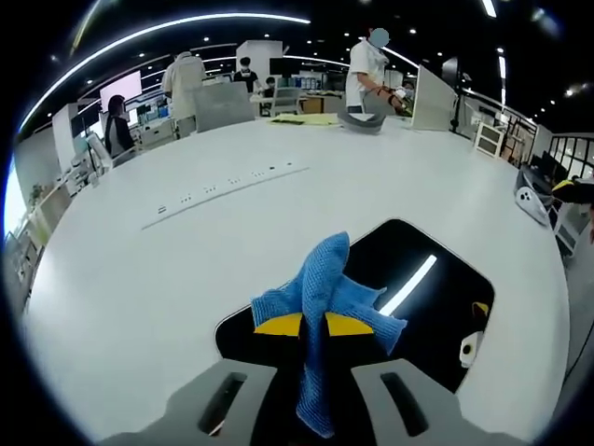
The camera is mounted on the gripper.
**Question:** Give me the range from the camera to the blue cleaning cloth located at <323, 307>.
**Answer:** Approximately 115mm

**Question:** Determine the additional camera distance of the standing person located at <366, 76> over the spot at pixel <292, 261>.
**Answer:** Approximately 878mm

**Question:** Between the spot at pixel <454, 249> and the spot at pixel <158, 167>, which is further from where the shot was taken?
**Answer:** The spot at pixel <158, 167>

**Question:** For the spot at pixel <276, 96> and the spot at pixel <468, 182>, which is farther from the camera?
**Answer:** The spot at pixel <276, 96>

